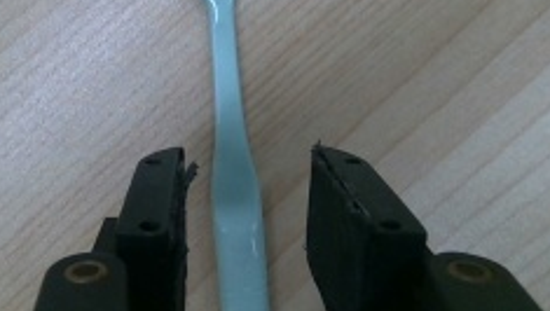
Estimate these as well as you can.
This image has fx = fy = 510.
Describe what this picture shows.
A robot gripper's two black fingers are open on either side of a long, pale blue handle lying on a light wood-grain surface.
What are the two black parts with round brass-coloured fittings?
The gripper's fingers
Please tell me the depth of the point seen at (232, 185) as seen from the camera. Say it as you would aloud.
Thirteen centimetres.
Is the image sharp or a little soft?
It is a little soft and grainy, though the main shapes are still clear.
